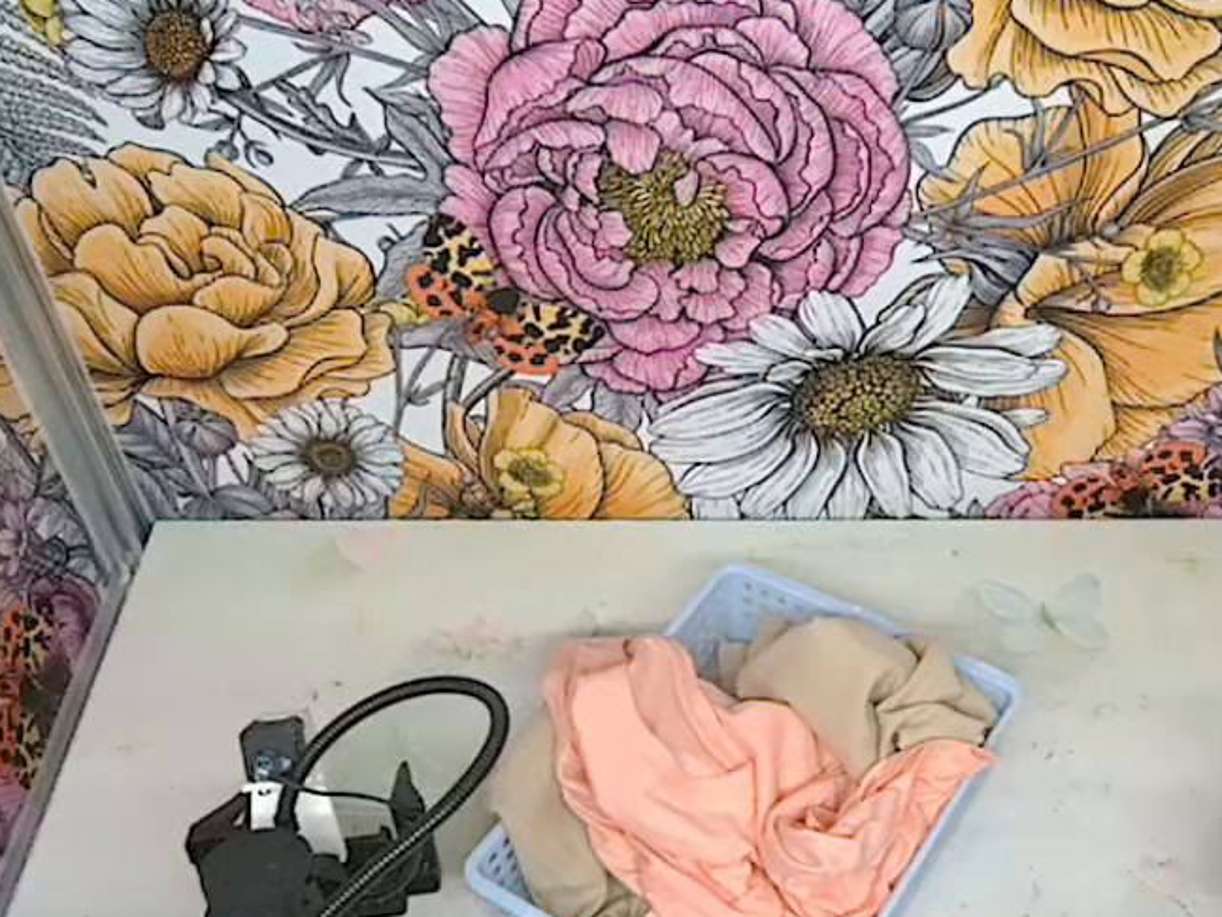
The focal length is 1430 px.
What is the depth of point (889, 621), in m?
1.071
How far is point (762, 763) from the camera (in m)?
0.974
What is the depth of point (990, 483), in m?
1.250
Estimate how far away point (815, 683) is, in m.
0.974
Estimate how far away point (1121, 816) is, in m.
1.091
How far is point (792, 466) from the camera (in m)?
1.234
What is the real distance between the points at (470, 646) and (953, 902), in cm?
43.8
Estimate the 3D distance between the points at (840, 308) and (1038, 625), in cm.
30.2
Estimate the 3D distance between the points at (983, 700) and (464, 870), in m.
0.379
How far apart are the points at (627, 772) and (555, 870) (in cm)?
9.9
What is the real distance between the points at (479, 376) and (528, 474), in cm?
11.3
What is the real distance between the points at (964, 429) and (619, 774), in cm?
46.6
